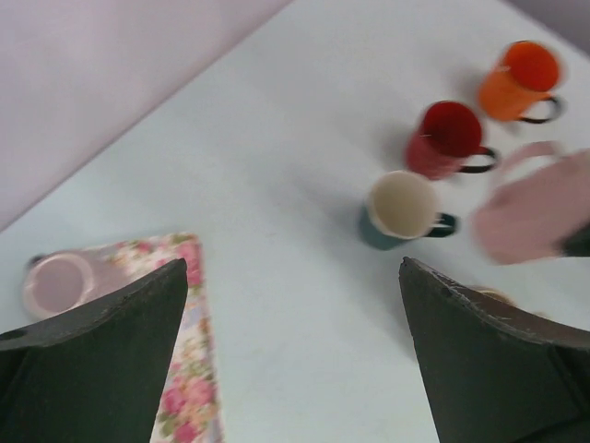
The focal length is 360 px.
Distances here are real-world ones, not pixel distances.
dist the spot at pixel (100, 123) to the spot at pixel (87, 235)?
~161 mm.
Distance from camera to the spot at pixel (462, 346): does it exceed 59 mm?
Yes.
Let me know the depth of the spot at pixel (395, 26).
~632 mm.
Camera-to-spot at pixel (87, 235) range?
~504 mm.
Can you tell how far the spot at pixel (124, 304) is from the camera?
~98 mm.
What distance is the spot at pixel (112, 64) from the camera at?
~455 mm.
